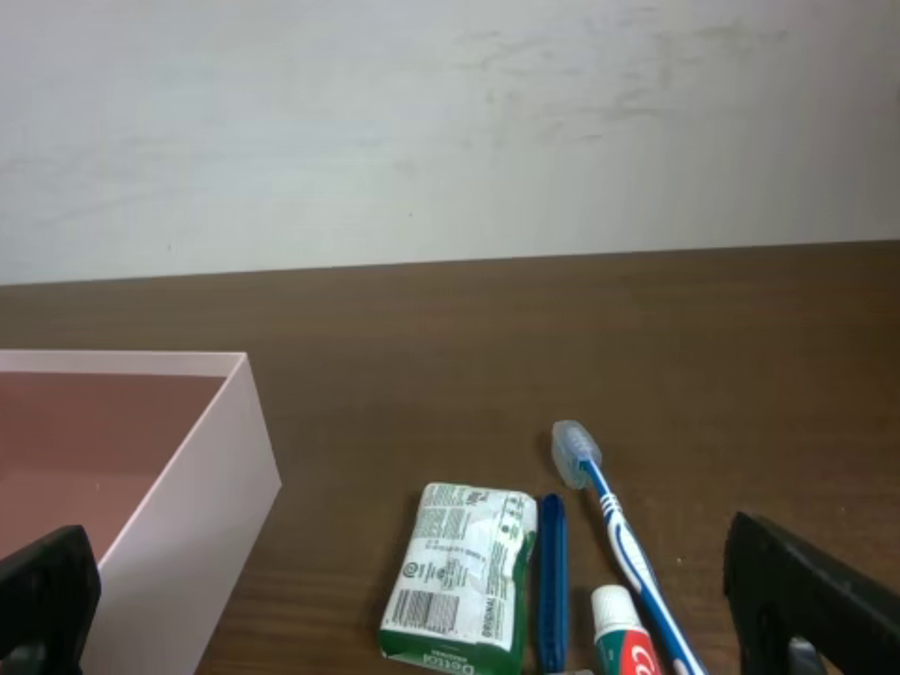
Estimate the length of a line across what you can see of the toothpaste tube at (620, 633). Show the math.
Actual span ≈ 1.9 cm
Edges: (596, 642), (642, 626)
Apparent span = √((642 − 596)² + (642 − 626)²) = 49 px
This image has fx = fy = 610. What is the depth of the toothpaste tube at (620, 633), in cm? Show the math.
Depth = focal length × actual span ÷ apparent span = 610 × 1.9 ÷ 49 = 23.7 cm
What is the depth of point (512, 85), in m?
0.534
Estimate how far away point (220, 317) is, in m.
0.571
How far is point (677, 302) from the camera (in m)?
0.502
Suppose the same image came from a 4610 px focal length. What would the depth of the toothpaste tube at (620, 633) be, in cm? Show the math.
Depth = focal length × actual span ÷ apparent span = 4610 × 1.9 ÷ 49 = 178.8 cm
